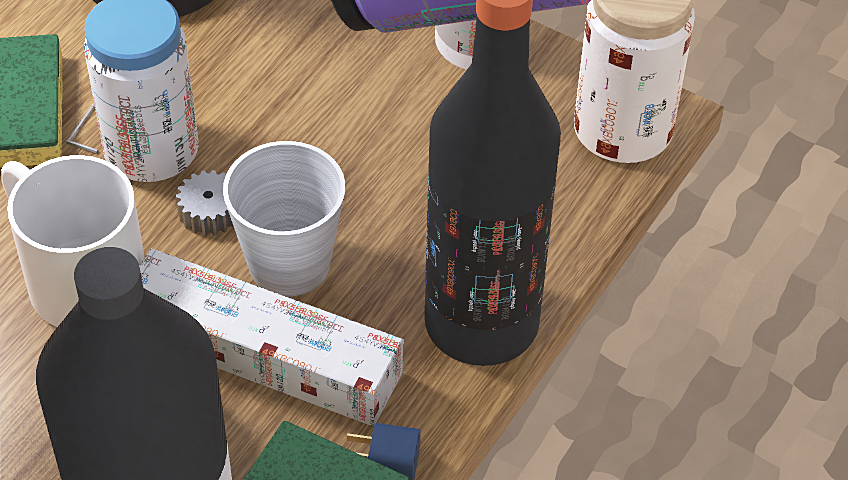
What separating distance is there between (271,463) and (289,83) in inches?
13.31

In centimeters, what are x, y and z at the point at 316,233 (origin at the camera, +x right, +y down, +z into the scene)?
(-6.8, -0.4, 115.1)

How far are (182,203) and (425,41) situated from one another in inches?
9.41

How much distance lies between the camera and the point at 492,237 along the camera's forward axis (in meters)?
1.07

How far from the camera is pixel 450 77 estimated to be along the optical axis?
133.5 centimetres

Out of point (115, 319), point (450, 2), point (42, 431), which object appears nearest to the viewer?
point (115, 319)

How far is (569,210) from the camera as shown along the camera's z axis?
1.26 m

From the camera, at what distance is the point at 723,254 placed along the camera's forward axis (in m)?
2.41

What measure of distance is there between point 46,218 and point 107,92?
92mm

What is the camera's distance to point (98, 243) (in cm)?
112.8

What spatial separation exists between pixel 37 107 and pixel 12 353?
193 mm

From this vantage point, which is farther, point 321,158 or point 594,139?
point 594,139

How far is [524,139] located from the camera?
3.360 feet

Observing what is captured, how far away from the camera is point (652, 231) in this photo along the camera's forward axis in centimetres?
243.0

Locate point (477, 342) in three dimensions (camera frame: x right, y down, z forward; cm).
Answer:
(3.4, 6.5, 115.9)

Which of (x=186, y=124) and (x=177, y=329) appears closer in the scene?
(x=177, y=329)

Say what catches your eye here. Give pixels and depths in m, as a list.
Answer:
- cup (285,203): 1.221 m
- bottle (130,382): 0.855 m

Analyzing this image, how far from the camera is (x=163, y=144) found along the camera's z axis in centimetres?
123.6
